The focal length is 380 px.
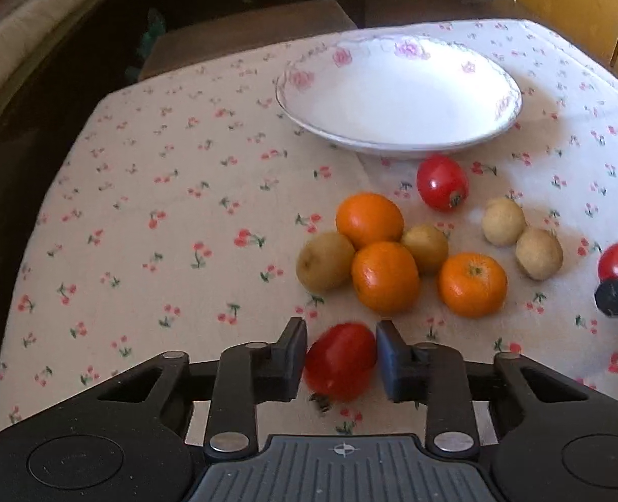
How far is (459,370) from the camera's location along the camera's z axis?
86 mm

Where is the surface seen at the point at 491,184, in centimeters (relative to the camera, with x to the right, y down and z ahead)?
(11.9, -4.4, 22.6)

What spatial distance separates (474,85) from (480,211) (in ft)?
0.446

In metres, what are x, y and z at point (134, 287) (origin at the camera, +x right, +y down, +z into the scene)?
(-0.103, 0.021, 0.206)

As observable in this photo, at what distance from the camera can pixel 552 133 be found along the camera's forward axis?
252 millimetres

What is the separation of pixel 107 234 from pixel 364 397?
0.635 ft

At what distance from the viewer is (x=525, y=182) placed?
0.224 metres

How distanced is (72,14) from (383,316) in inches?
23.49

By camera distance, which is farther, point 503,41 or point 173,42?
point 173,42

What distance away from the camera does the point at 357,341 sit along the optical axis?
0.149 m

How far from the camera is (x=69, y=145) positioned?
0.382m

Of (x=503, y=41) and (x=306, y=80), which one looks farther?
(x=503, y=41)

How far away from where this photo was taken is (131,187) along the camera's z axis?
0.262 metres

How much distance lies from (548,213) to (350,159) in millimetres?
138

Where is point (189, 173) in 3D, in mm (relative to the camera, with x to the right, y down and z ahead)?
(-88, -56, 265)

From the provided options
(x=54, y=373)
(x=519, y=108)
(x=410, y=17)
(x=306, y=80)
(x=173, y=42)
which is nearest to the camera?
(x=54, y=373)

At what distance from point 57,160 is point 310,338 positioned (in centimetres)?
35.9

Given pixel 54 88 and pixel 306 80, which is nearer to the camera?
pixel 306 80

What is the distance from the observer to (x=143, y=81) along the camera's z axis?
39.8 cm

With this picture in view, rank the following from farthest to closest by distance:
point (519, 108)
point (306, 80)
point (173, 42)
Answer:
1. point (173, 42)
2. point (306, 80)
3. point (519, 108)

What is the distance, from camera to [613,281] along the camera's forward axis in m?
0.136

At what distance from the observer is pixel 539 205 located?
212 mm

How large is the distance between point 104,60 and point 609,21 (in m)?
1.022
